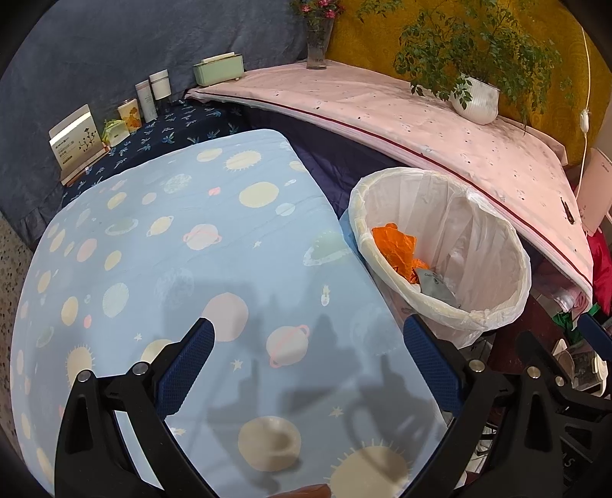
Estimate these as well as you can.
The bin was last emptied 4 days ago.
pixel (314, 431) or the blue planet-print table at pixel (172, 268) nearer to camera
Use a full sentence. Of pixel (314, 431) and the blue planet-print table at pixel (172, 268), nearest the camera position is pixel (314, 431).
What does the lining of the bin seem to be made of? It seems to be made of thin white plastic.
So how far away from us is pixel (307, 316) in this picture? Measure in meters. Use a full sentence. The range from the camera to pixel (307, 316) is 0.200 metres.
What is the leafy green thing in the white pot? It is a potted plant.
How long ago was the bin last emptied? 4 days ago
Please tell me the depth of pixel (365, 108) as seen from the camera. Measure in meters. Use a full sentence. The distance from the camera to pixel (365, 108) is 0.439 metres.
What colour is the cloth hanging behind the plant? Mustard yellow
